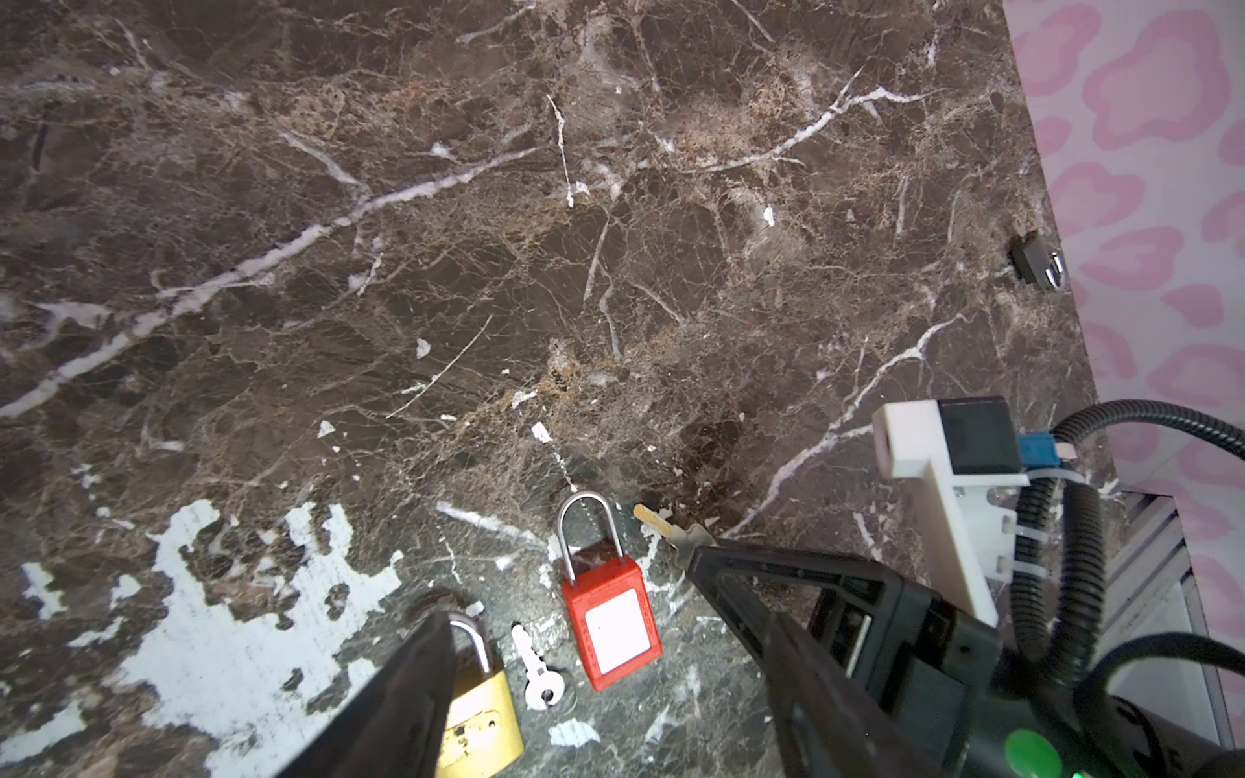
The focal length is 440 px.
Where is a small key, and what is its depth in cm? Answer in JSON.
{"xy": [546, 684], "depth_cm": 21.9}
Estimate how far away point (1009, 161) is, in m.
0.356
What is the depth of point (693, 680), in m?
0.248
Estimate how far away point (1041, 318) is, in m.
0.363
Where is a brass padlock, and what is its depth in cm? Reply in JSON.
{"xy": [482, 743], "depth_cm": 19.4}
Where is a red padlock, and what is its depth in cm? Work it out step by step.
Pixel: (607, 595)
Endpoints: (565, 598), (643, 577)
Span in pixels = √((643 - 565)² + (598 - 577)²) = 81 px
Real span ≈ 3.9 cm
Distance from the camera = focal length × real span / span in pixels = 440 × 3.9 / 81 = 21.2 cm
